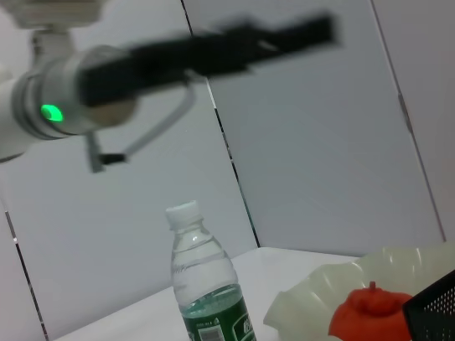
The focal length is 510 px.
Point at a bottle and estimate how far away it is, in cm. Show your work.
Pixel: (204, 297)
Edge pixels: (173, 289), (235, 270)
Size in the image = √((235 - 173)² + (289 - 270)²) = 65 px
Real size ≈ 6.0 cm
Depth = focal length · real size / size in the image = 510 · 6.0 / 65 = 47.1 cm
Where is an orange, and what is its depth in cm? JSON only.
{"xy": [369, 316], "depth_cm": 41.7}
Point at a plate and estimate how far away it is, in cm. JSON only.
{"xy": [312, 300], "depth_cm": 51.9}
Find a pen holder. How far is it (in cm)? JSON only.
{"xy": [436, 316], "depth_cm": 26.5}
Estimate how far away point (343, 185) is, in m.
0.728
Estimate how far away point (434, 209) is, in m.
0.610
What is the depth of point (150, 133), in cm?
91.6
